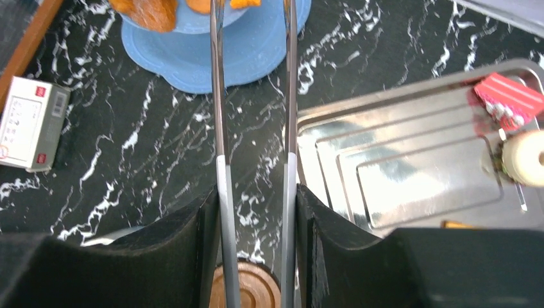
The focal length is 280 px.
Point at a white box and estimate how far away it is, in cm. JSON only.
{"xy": [36, 101], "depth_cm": 35.2}
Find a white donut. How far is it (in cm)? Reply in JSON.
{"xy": [524, 147], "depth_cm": 32.9}
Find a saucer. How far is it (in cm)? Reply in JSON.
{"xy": [172, 54], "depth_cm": 37.7}
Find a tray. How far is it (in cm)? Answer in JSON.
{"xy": [397, 145], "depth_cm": 36.4}
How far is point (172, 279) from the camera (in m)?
0.068
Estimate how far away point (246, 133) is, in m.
0.374
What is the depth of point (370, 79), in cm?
37.1
